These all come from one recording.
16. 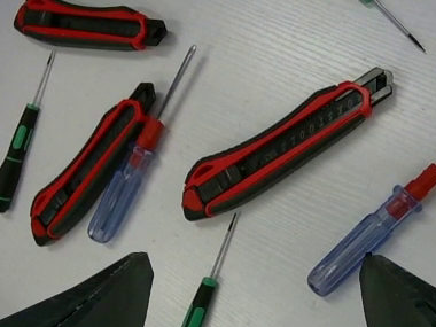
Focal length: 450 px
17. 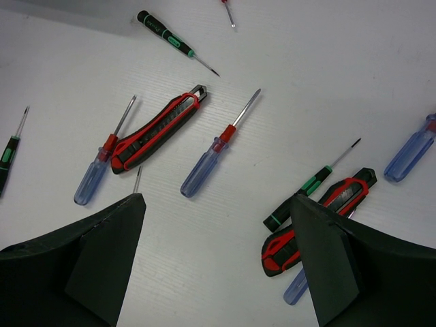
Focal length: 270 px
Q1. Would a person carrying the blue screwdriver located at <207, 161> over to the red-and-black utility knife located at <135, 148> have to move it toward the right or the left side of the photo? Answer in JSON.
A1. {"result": "left"}

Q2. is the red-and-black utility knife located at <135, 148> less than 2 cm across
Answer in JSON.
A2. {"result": false}

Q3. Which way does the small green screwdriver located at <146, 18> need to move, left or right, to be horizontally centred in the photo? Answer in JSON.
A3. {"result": "right"}

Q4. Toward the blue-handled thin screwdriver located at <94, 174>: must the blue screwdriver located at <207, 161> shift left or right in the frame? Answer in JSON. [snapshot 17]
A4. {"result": "left"}

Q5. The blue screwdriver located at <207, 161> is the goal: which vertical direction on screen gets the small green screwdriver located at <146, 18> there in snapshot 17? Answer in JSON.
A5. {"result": "down"}

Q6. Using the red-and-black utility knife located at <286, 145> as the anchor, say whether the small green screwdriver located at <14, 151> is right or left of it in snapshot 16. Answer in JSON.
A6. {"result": "left"}

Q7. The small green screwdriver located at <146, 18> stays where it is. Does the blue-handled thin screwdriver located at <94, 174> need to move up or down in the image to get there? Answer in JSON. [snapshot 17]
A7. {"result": "up"}

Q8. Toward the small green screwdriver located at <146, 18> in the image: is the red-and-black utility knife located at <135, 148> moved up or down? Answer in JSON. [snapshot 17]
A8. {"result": "up"}

